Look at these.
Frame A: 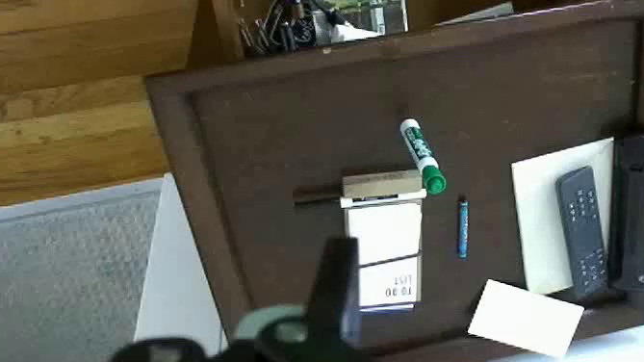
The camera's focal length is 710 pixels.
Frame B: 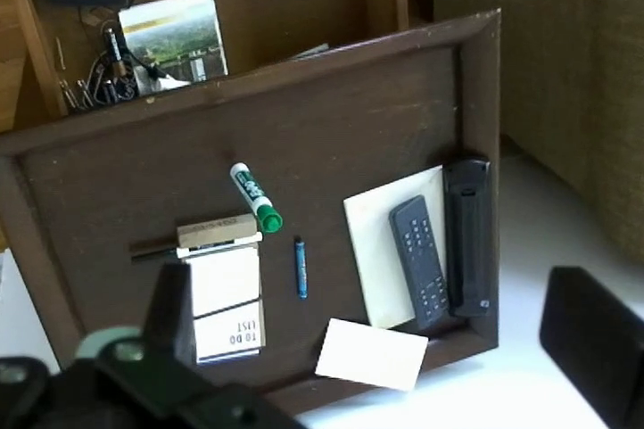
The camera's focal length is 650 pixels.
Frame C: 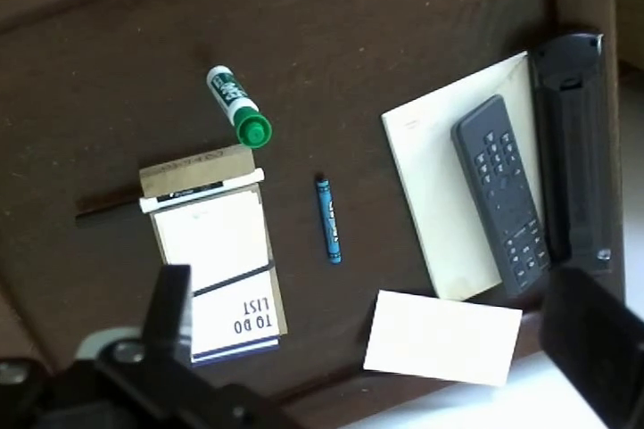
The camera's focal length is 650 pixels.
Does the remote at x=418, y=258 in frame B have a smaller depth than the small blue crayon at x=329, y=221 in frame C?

no

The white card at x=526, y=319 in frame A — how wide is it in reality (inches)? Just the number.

2.8

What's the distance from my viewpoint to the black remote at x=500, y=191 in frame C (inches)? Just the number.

19.3

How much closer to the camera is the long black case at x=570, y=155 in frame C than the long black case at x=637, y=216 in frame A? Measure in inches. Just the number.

11.5

